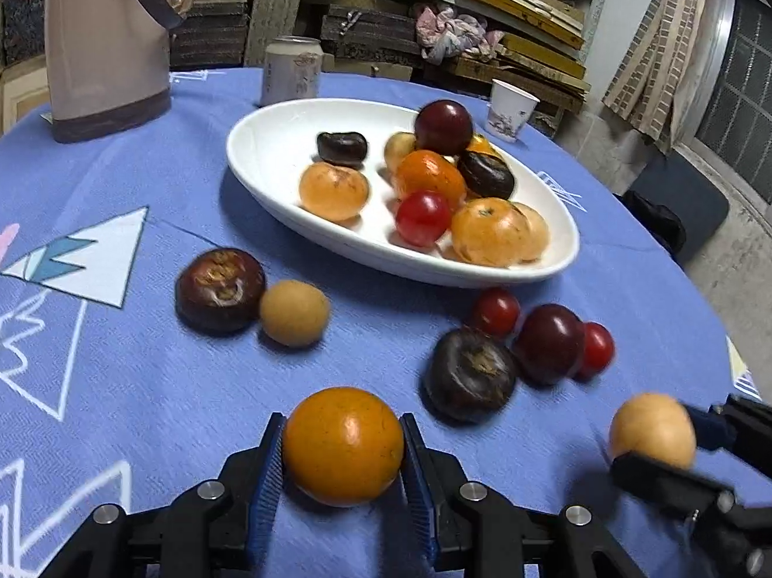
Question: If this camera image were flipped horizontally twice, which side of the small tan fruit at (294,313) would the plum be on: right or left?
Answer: right

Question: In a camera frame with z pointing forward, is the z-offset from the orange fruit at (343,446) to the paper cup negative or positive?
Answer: positive

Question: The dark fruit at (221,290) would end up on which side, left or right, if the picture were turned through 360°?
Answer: left

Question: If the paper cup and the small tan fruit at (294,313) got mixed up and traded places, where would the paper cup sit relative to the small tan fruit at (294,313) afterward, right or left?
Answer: left

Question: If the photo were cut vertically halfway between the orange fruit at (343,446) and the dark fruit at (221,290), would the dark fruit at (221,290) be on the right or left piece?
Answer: left

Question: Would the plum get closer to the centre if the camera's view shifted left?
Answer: no

